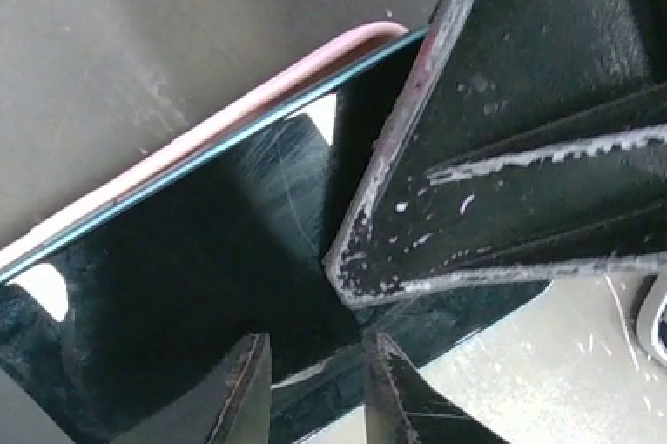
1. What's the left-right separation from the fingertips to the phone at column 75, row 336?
5.3 cm to the left
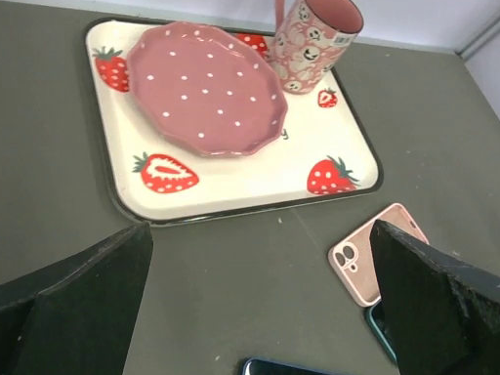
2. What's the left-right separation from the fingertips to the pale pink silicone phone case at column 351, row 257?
10.8 cm to the right
